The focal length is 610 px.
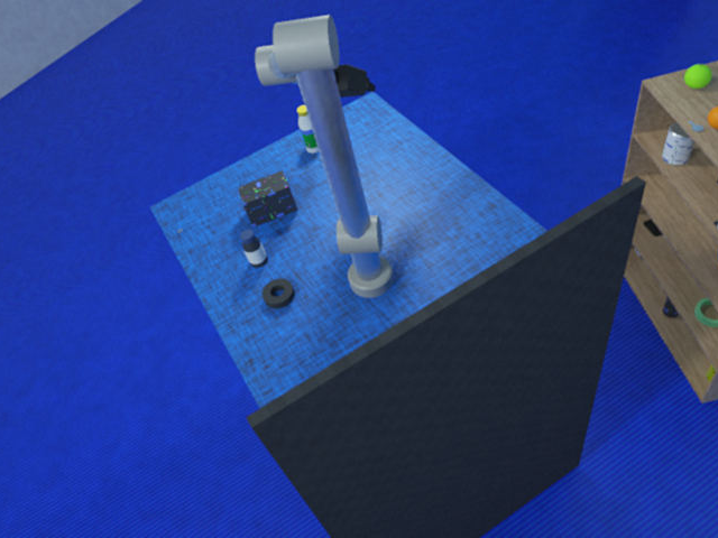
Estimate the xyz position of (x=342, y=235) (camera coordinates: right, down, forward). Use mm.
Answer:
(-32, -64, 1173)

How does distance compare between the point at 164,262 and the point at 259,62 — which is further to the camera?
the point at 164,262

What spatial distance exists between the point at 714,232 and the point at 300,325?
116.2 centimetres

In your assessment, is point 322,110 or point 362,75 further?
point 362,75

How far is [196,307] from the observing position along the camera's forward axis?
2592 millimetres

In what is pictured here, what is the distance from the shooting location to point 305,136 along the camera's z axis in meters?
1.594

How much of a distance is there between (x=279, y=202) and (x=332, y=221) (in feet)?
0.445

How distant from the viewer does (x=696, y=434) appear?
189.0 cm

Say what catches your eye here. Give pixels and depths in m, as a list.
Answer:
- bottle (306, 130): 1.578 m
- box (267, 198): 1.442 m

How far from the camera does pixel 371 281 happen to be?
4.161 ft

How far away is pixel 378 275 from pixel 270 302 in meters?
0.240

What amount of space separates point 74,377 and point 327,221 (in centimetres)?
158.6

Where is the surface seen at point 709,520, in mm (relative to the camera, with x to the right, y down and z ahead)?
(992, 713, 1732)

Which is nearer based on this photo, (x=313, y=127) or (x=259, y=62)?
(x=313, y=127)

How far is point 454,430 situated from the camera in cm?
121.6

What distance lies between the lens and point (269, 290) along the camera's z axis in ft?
4.347

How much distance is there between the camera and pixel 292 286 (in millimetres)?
1321

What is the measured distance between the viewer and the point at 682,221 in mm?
1929
